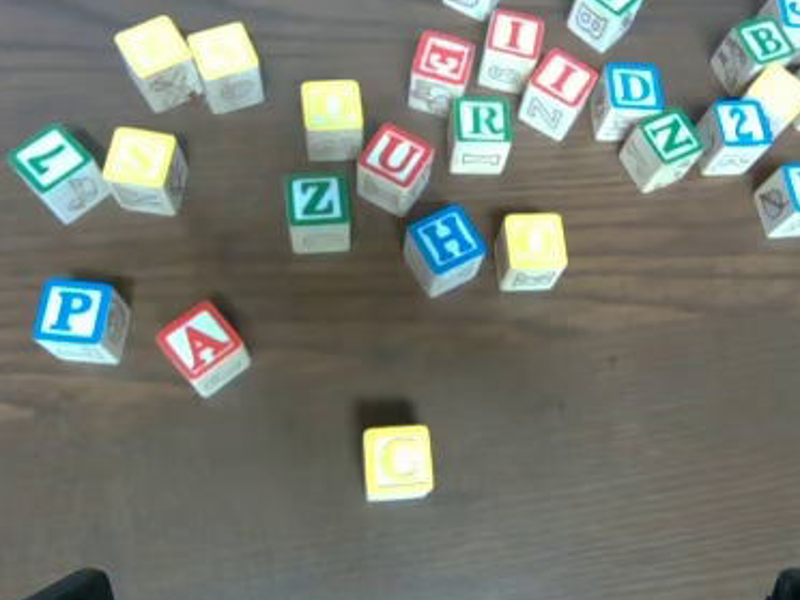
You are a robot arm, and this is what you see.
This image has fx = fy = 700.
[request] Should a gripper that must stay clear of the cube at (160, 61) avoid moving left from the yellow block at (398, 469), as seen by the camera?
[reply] yes
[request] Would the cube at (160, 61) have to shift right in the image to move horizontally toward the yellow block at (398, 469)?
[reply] yes
